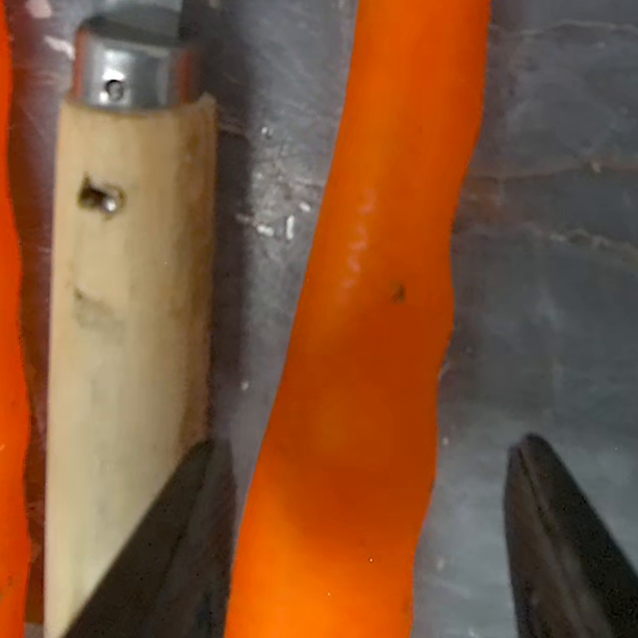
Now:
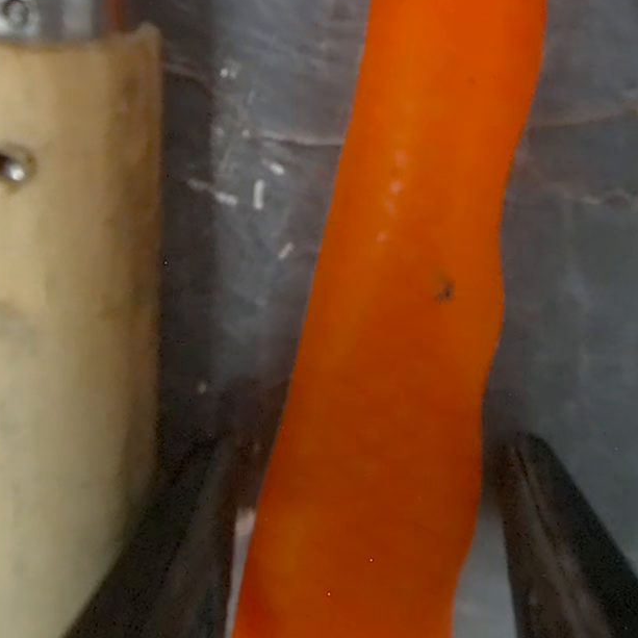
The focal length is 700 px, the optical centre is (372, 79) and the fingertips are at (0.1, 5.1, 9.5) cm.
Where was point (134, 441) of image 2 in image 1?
[190, 417]
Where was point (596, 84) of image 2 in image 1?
[557, 144]
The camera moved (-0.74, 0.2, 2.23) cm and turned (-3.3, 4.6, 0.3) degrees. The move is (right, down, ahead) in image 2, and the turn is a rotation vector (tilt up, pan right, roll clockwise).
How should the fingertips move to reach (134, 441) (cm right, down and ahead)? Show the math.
Same point in image 1: (190, 417)
Lens distortion: small
Corrected for the turn = (190, 417) rotated by (3.3, -4.6, -0.3) degrees = (136, 377)
Shift in y = 377 - 441 = -64 px
Pixels from centre = 377 - 79 = 298 px
Depth = (focal length * move down - pixels from centre * move ahead) / shift = (700 * 0.2 - 298 * 2.23) / (-64) = (140 - 664.54) / (-64) = -524.54 / (-64) = 8.2 cm
Right of the camera ≈ -2.8 cm
Down from the camera ≈ 4.0 cm
Offset = (right, down, depth) - fingertips = (-2.8, 4.0, 8.2) - (0.1, 5.1, 9.5) = (-2.9, -1.1, -1.3) cm
If I closed now, would that point be between the fingertips? maybe
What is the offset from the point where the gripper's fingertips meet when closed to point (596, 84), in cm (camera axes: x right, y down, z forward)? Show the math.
Same point in image 1: (557, 144)
Lens distortion: small
Corrected for the turn = (557, 144) rotated by (3.3, -4.6, -0.3) degrees = (498, 102)
Shift in x = 498 - 596 = -98 px
Pixels from centre = 498 - 372 = 126 px
Depth = (focal length * move right - pixels from centre * move ahead) / shift = (700 * (-0.74) - 126 * 2.23) / (-98) = (-518 - 280.98) / (-98) = -798.98 / (-98) = 8.2 cm
Right of the camera = (x - centre x) * depth / focal length = (596 - 372) * 8.2 / 700 = 2.6 cm
Down from the camera = (y - centre y) * depth / focal length = (84 - 79) * 8.2 / 700 = 0.1 cm
Offset = (right, down, depth) - fingertips = (2.6, 0.1, 8.2) - (0.1, 5.1, 9.5) = (2.5, -5.0, -1.3) cm
If I closed now, would that point be between the fingertips? no
